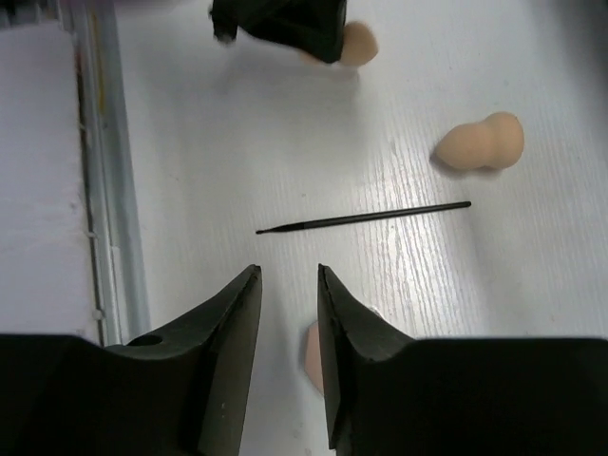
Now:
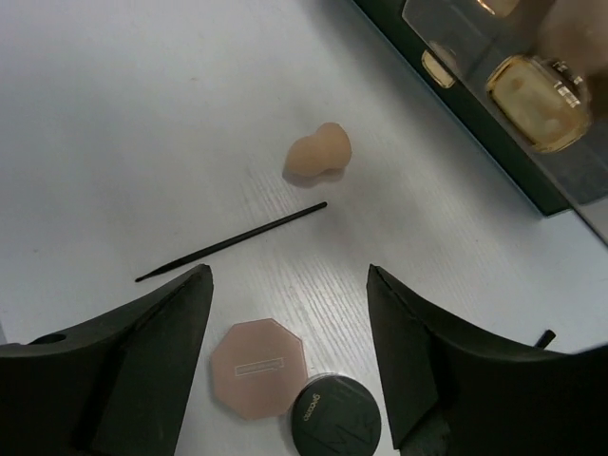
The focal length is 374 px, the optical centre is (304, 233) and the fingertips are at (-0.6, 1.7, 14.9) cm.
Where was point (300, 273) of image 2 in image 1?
[419, 270]
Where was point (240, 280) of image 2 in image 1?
[355, 260]
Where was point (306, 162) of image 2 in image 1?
[461, 153]
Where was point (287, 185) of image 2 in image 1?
[431, 172]
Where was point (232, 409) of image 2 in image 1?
[313, 383]
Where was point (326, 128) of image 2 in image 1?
[498, 119]
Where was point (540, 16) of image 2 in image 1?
out of view
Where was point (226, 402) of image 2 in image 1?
[310, 375]
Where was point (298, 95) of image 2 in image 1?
[476, 68]
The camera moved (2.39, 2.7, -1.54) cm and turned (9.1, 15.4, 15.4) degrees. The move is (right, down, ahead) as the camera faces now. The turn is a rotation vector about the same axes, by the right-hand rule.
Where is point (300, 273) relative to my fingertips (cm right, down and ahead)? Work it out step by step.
Same point in image 1: (419, 270)
Lens distortion: small
Without the rotation = (419, 270) rotated by (-9.1, -15.4, -15.4) degrees = (331, 310)
Parallax in y = 310 - 273 = 37 px
Pixels from centre = 310 - 233 = 77 px
Depth = (focal length * move down - pixels from centre * move ahead) / parallax = (374 * 2.7 - 77 * (-1.54)) / 37 = (1009.8 - (-118.58)) / 37 = 1128.38 / 37 = 30.5 cm
Right of the camera = (x - centre x) * depth / focal length = (300 - 304) * 30.5 / 374 = -0.3 cm
Down from the camera = (y - centre y) * depth / focal length = (273 - 233) * 30.5 / 374 = 3.3 cm
Offset = (right, down, depth) - fingertips = (-0.3, 3.3, 30.5) - (-0.6, 1.7, 14.9) = (0.3, 1.6, 15.6) cm
Between the fingers? no
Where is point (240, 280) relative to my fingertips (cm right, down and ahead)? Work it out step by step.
Same point in image 1: (355, 260)
Lens distortion: small
Without the rotation = (355, 260) rotated by (-9.1, -15.4, -15.4) degrees = (269, 319)
Parallax in y = 319 - 280 = 39 px
Pixels from centre = 319 - 233 = 86 px
Depth = (focal length * move down - pixels from centre * move ahead) / parallax = (374 * 2.7 - 86 * (-1.54)) / 39 = (1009.8 - (-132.44)) / 39 = 1142.24 / 39 = 29.3 cm
Right of the camera = (x - centre x) * depth / focal length = (240 - 304) * 29.3 / 374 = -5.0 cm
Down from the camera = (y - centre y) * depth / focal length = (280 - 233) * 29.3 / 374 = 3.7 cm
Offset = (right, down, depth) - fingertips = (-5.0, 3.7, 29.3) - (-0.6, 1.7, 14.9) = (-4.4, 2.0, 14.4) cm
Between the fingers? no
